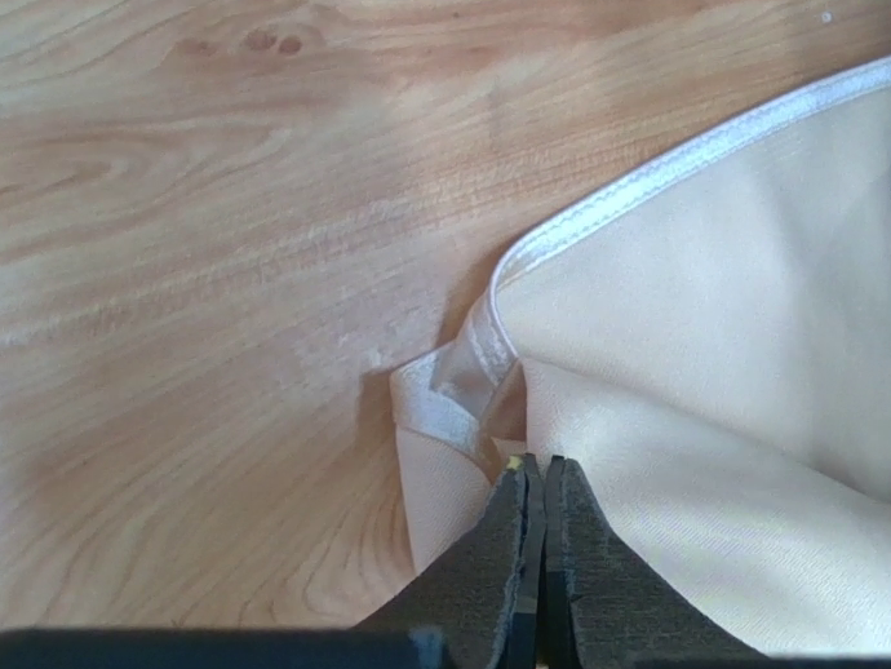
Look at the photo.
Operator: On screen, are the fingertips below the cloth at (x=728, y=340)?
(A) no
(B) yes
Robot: B
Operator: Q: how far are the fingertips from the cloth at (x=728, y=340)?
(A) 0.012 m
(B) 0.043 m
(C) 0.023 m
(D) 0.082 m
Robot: D
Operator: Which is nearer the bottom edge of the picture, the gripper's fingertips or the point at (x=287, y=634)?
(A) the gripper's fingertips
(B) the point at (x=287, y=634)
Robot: B
